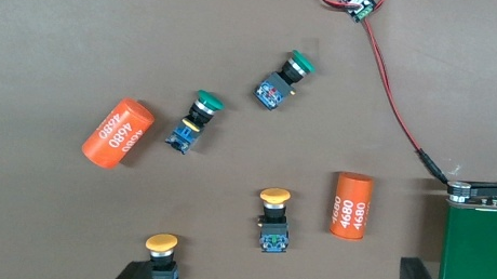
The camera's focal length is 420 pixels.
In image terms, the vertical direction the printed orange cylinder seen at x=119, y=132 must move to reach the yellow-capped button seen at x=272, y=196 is down.
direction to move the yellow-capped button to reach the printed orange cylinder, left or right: left
